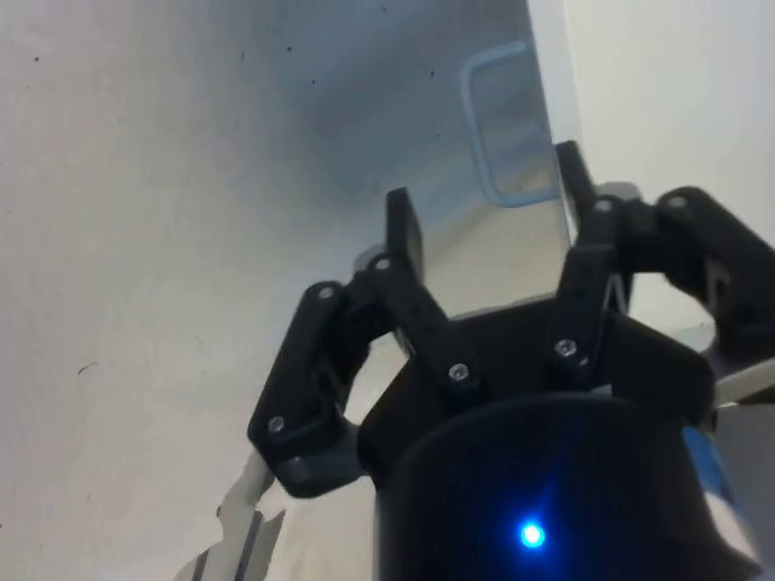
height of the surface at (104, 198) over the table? Roughly 0.0cm
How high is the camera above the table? Roughly 47.8cm
